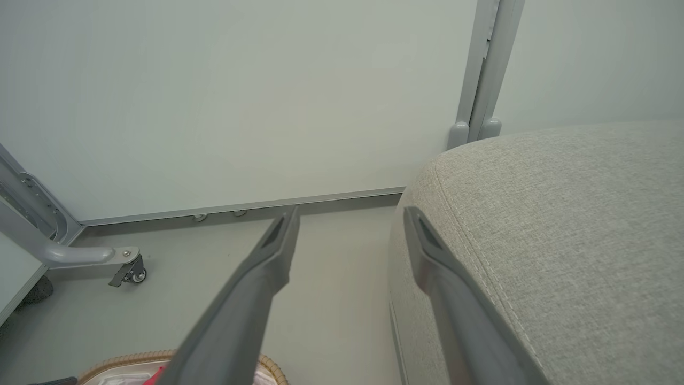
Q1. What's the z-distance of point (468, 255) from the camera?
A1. ~20.1 cm

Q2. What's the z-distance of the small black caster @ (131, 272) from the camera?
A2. ~56.8 cm

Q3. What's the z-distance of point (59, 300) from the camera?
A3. ~57.9 cm

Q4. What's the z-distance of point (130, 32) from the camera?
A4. ~41.6 cm

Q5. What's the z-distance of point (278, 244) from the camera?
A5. ~8.7 cm

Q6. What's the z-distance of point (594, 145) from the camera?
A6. ~23.9 cm

